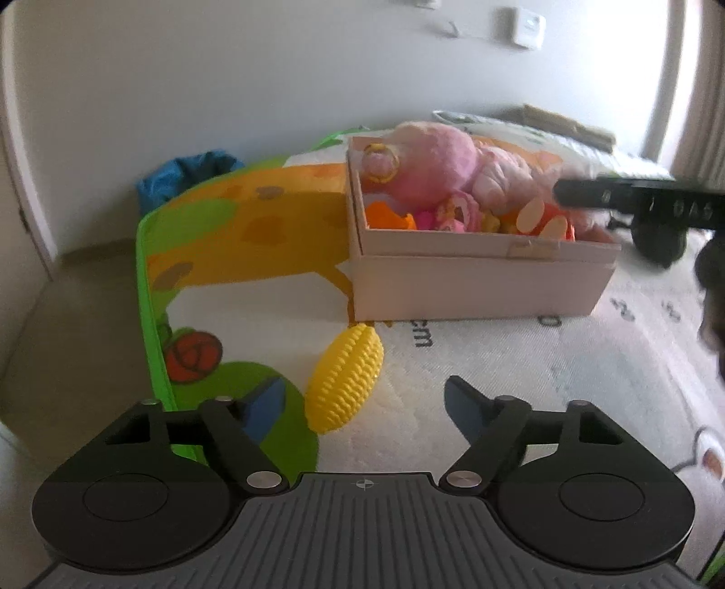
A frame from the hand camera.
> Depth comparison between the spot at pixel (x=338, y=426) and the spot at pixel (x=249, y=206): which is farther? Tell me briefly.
The spot at pixel (x=249, y=206), I'd say.
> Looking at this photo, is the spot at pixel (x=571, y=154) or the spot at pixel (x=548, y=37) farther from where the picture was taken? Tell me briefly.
The spot at pixel (x=548, y=37), I'd say.
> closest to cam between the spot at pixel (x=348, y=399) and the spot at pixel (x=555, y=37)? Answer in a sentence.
I'd say the spot at pixel (x=348, y=399).
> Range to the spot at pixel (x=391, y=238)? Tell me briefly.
About 18.1cm.
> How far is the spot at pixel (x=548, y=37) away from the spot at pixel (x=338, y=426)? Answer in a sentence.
My estimate is 148.7cm.
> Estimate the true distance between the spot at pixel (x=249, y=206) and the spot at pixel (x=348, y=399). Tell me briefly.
25.5cm
